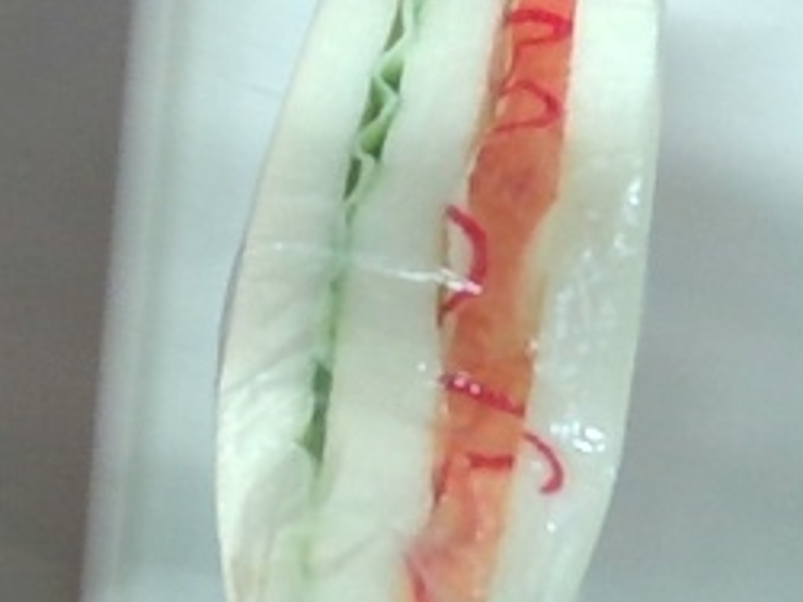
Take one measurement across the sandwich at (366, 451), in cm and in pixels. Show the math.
True size ≈ 4.2 cm
Edges: (220, 438), (614, 475)
Size in pixels = √((614 - 220)² + (475 - 438)²) = 396 px
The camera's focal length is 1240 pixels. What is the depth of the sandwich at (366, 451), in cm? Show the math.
Depth = focal length · true size / size in pixels = 1240 · 4.2 / 396 = 13.2 cm
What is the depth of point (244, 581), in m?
0.124
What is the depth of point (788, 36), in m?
0.269
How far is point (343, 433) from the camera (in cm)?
12.8
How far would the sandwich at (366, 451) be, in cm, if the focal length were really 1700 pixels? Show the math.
Depth = focal length · true size / size in pixels = 1700 · 4.2 / 396 = 18.0 cm
